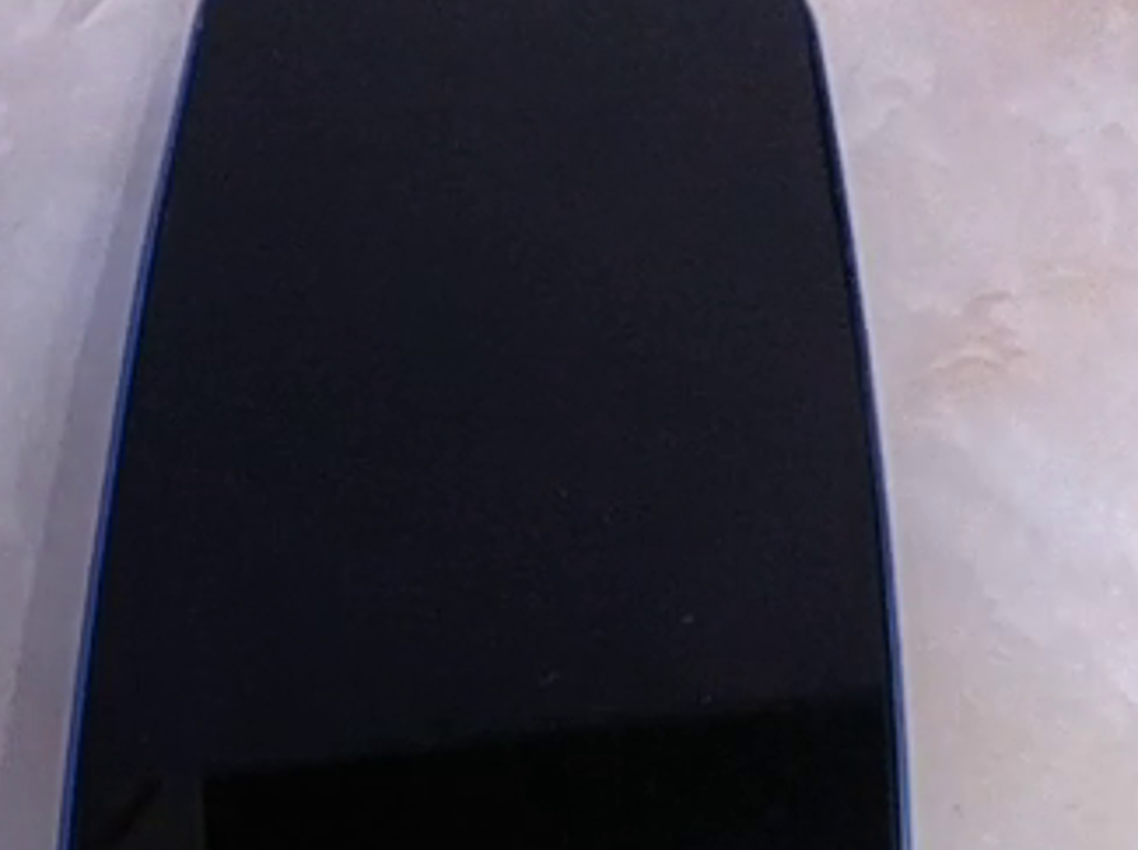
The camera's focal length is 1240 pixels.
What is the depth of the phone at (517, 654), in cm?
10.8
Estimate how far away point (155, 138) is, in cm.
14.0
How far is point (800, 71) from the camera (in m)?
0.124
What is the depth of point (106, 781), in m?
0.101
